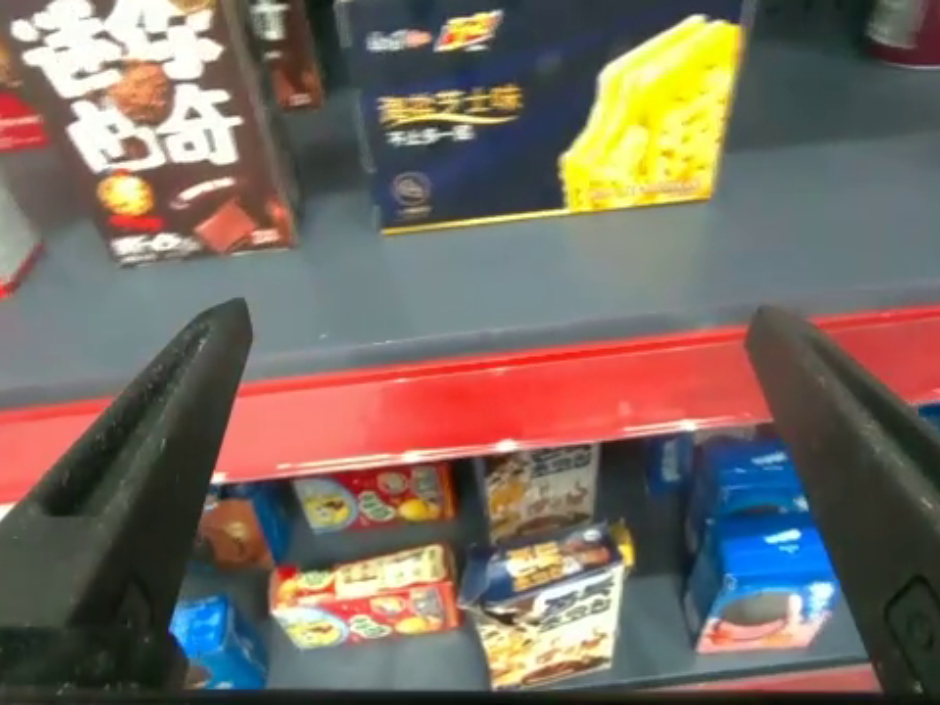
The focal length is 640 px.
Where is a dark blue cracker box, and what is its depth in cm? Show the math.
Position in the image: (557, 108)
Edge pixels: (363, 116), (729, 116)
Size in pixels = 729 − 363 = 366 px
Real size ≈ 15.2 cm
Depth = focal length × real size / size in pixels = 640 × 15.2 / 366 = 26.6 cm
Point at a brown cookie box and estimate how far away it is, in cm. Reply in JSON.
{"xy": [145, 128], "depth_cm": 23.4}
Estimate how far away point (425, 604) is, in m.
0.50
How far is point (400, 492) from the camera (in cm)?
57.0
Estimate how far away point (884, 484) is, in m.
0.09
